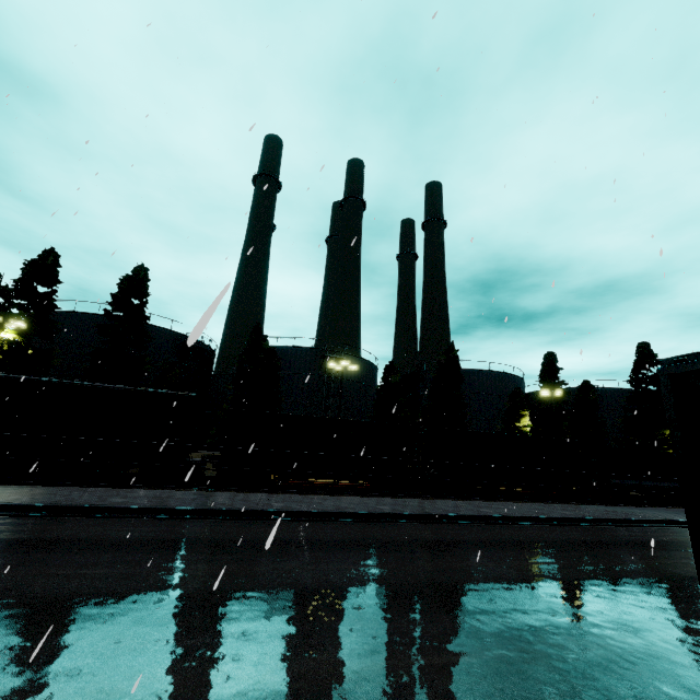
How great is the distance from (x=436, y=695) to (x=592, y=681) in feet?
6.61

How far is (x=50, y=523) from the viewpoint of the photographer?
10.0 m

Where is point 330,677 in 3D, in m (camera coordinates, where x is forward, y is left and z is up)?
(3.93, 0.21, -3.68)

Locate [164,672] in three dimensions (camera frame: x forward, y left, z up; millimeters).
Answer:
(3832, 2030, -3527)

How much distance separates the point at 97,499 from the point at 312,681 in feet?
42.2

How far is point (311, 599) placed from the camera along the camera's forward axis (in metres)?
5.97

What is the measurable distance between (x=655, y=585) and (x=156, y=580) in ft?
35.0

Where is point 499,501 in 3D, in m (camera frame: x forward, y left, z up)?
(22.81, -9.73, -9.87)

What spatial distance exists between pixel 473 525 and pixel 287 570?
379 inches

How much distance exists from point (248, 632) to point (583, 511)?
2105 cm

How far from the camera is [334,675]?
397 cm

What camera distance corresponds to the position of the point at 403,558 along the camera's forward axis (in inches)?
348

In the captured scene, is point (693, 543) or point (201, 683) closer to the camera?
point (201, 683)

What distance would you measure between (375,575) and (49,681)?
214 inches

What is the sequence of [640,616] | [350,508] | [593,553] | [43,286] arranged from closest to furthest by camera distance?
[640,616]
[593,553]
[350,508]
[43,286]

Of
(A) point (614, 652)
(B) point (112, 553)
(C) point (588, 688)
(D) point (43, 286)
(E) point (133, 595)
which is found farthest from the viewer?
(D) point (43, 286)

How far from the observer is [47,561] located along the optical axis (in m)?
6.96

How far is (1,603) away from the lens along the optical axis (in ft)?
16.9

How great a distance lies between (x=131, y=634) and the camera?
14.8 feet

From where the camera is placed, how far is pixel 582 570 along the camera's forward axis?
8.82 m

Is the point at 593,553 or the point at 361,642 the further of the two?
the point at 593,553

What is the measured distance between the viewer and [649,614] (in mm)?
6320

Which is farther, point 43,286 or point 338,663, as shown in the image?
point 43,286
